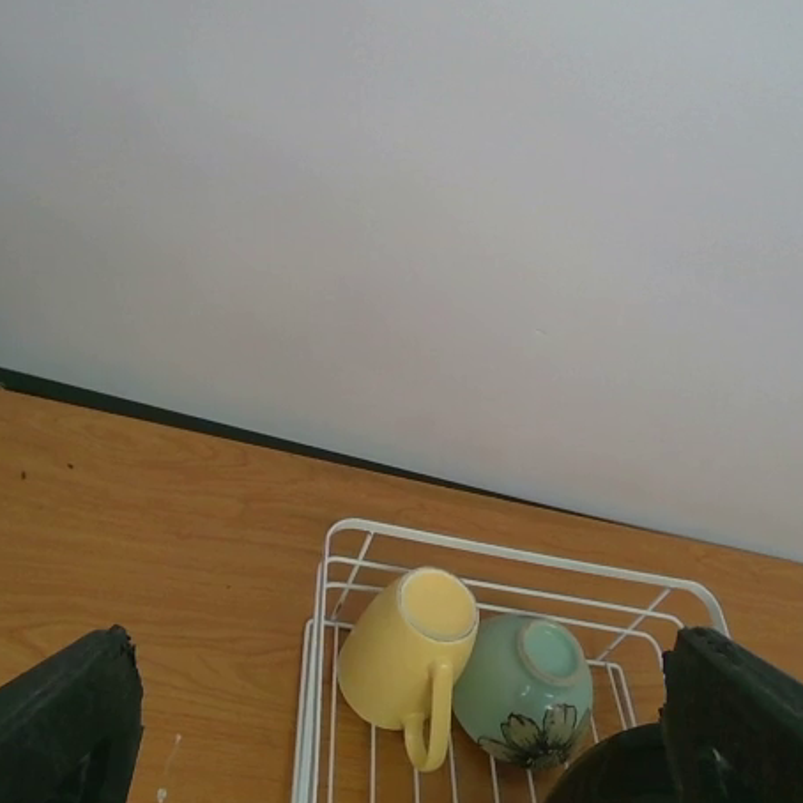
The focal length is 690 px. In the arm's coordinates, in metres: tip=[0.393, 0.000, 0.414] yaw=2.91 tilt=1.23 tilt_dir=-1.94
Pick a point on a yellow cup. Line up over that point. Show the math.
Yellow cup: pixel (404, 655)
Going straight down, the gripper lands: below the image
Error right in the image ≈ 0.113 m
Error up in the image ≈ 0.157 m
Image right, in the arm's axes = (cos(yaw), sin(yaw)) = (cos(2.91), sin(2.91)) = (-0.973, 0.230)
Image up, in the arm's axes = (-sin(yaw), cos(yaw)) = (-0.230, -0.973)
Move = error right × image right + error up × image up = 0.113 × (-0.973, 0.230) + 0.157 × (-0.230, -0.973) = (-0.146, -0.127) m
New position = tip + move = (0.393, 0.000) + (-0.146, -0.127) = (0.247, -0.127) m
Length of the move = √((-0.146)² + (-0.127)²) = 0.194 m
Lined up before the move (within 0.02 m)? 0.194 ≥ 0.02, so no
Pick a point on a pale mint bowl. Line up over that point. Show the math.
Pale mint bowl: pixel (522, 692)
Going straight down, the gripper lands: below the image
Error right in the image ≈ 0.215 m
Error up in the image ≈ 0.161 m
Image right, in the arm's axes = (cos(yaw), sin(yaw)) = (cos(2.91), sin(2.91)) = (-0.973, 0.230)
Image up, in the arm's axes = (-sin(yaw), cos(yaw)) = (-0.230, -0.973)
Move = error right × image right + error up × image up = 0.215 × (-0.973, 0.230) + 0.161 × (-0.230, -0.973) = (-0.246, -0.107) m
New position = tip + move = (0.393, 0.000) + (-0.246, -0.107) = (0.147, -0.107) m
Length of the move = √((-0.246)² + (-0.107)²) = 0.268 m
Lined up before the move (within 0.02 m)? 0.268 ≥ 0.02, so no
